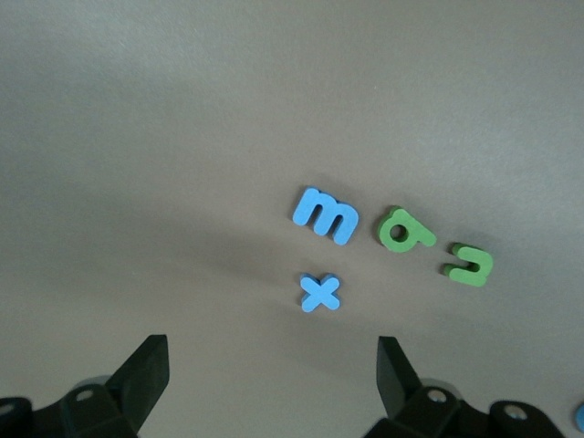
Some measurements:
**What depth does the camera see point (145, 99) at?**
0.203 metres.

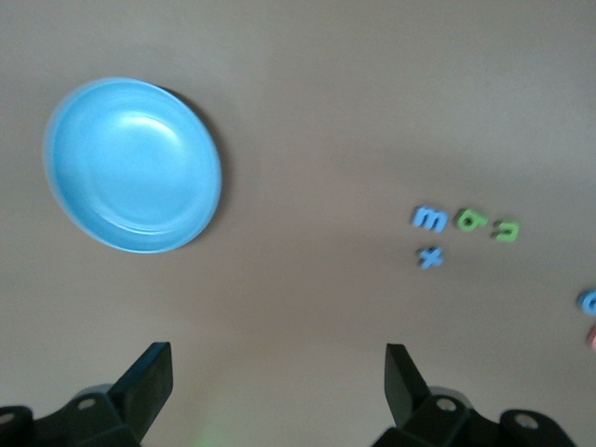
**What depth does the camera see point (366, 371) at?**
0.512 metres.

